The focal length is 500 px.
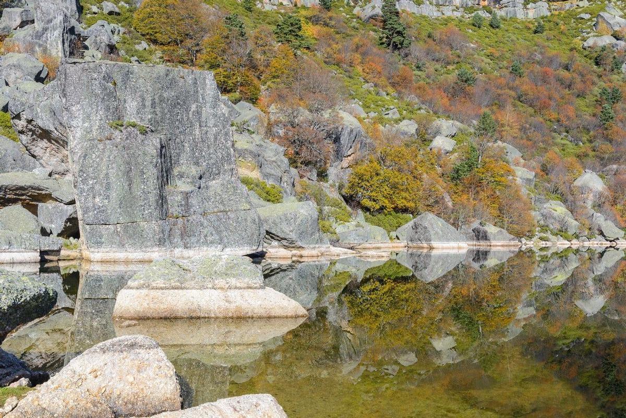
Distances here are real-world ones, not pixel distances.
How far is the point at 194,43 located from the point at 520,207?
1874 inches

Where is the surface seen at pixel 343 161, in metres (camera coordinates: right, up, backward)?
(3.68, 5.72, -59.84)

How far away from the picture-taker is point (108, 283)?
2158 centimetres

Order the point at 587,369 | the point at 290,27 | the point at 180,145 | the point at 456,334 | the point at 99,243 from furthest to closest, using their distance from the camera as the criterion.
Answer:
the point at 290,27
the point at 180,145
the point at 99,243
the point at 456,334
the point at 587,369

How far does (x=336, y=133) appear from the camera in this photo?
5925 centimetres

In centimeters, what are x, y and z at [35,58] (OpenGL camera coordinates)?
(-2751, 1493, -4922)

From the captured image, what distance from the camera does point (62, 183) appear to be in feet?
112

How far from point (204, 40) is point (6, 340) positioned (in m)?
59.1

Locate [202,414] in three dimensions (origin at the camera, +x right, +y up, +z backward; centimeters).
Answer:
(-146, -271, -655)

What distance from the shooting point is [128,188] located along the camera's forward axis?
32.1 m

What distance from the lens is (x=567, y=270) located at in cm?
3425

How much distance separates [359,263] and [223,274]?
1951 cm

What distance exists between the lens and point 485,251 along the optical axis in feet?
169

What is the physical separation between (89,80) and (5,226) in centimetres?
1095

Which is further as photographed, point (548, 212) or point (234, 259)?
point (548, 212)

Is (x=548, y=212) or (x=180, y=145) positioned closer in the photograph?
(x=180, y=145)

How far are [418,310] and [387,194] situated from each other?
36454 millimetres

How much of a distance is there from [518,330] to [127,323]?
12.0 metres

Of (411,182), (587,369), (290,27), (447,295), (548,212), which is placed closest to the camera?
(587,369)

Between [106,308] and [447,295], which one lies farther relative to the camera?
[447,295]

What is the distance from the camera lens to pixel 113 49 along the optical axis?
6175 cm

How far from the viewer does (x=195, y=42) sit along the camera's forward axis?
67.2m

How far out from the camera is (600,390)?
1038cm
